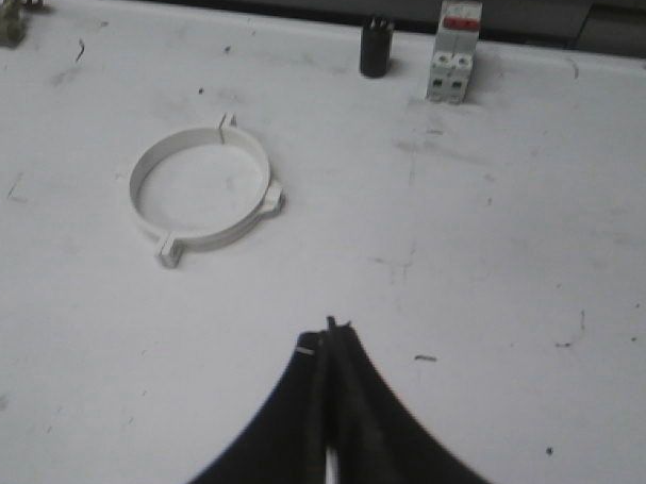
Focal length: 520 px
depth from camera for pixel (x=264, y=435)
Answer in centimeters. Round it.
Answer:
8 centimeters
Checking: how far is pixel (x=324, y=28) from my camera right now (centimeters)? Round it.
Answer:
56 centimeters
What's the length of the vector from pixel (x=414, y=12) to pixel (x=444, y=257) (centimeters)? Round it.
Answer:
29 centimeters
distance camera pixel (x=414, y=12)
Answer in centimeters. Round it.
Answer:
55 centimeters
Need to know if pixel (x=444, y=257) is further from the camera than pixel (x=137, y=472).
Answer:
Yep
